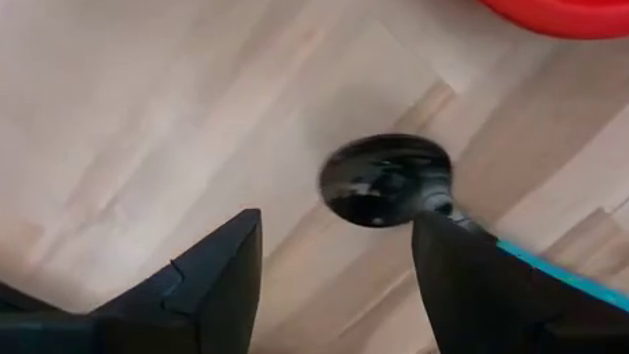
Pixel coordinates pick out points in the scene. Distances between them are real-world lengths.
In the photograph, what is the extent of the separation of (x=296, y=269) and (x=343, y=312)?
0.036 metres

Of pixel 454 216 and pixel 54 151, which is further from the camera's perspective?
pixel 454 216

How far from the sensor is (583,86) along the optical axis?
168 millimetres

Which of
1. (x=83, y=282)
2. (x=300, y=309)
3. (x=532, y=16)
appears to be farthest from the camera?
(x=300, y=309)

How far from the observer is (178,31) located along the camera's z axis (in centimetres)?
14.0

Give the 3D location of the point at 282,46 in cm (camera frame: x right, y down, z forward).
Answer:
(-1.1, -4.4, 14.7)

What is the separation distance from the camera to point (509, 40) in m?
0.156

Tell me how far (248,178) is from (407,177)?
59 mm

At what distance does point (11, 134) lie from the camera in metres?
0.150

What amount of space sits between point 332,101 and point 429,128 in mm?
39

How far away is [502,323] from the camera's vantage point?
0.229 feet

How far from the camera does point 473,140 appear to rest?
0.569ft

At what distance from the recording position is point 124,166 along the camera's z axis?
160 millimetres

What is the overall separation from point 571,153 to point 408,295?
9.3 centimetres

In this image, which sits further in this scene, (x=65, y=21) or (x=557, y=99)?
(x=557, y=99)

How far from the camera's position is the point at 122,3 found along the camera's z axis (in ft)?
0.440

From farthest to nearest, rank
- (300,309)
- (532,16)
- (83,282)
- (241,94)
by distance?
1. (300,309)
2. (83,282)
3. (241,94)
4. (532,16)

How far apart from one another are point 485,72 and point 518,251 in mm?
90

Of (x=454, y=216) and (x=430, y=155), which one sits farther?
(x=454, y=216)

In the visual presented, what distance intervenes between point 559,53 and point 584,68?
0.52 inches

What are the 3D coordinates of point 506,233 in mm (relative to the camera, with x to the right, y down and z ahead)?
(85, 25, 199)

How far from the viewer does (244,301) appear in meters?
0.087

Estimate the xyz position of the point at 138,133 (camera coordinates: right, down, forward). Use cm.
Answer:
(-6.3, -1.6, 15.5)
